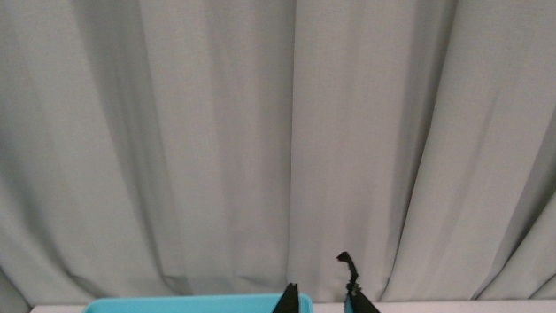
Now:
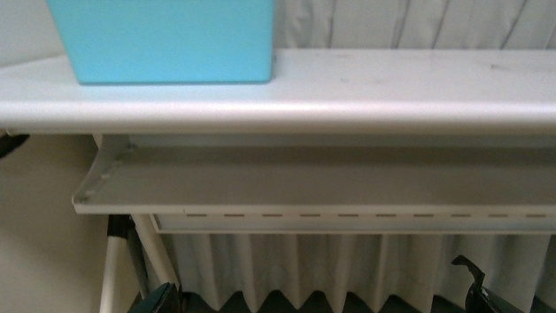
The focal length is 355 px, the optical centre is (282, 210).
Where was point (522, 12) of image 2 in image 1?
out of view
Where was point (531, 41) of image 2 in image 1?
out of view
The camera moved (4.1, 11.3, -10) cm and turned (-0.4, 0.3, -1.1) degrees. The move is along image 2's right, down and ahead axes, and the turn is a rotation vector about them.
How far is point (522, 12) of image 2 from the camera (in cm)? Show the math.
In image 1: out of view, so can't triangulate
Estimated depth ≈ 62.3 cm
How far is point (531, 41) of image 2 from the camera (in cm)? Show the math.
In image 1: out of view, so can't triangulate
Estimated depth ≈ 65.1 cm
